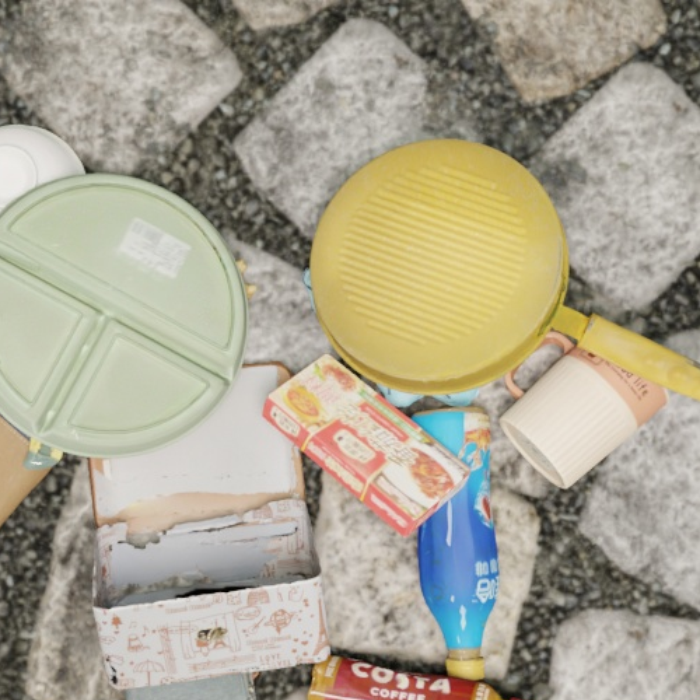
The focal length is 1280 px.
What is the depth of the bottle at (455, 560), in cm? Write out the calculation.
Endpoints: (449, 407), (465, 678)
Physical size ≈ 22.0 cm
Size in pixels = √((465 - 449)² + (678 - 407)²) = 271 px
Distance = focal length × physical size / size in pixels = 1280 × 22.0 / 271 = 103.9 cm
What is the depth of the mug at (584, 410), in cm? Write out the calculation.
Endpoints: (646, 379), (547, 480)
Physical size ≈ 11.4 cm
Size in pixels = √((646 - 547)² + (480 - 379)²) = 141 px
Distance = focal length × physical size / size in pixels = 1280 × 11.4 / 141 = 103.5 cm
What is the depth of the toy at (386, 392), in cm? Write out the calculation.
Endpoints: (301, 280), (475, 401)
Physical size ≈ 17.2 cm
Size in pixels = √((475 - 301)² + (401 - 280)²) = 212 px
Distance = focal length × physical size / size in pixels = 1280 × 17.2 / 212 = 103.8 cm
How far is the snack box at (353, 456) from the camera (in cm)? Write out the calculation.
Endpoints: (289, 378), (441, 505)
Physical size ≈ 15.3 cm
Size in pixels = √((441 - 289)² + (505 - 378)²) = 198 px
Distance = focal length × physical size / size in pixels = 1280 × 15.3 / 198 = 98.9 cm
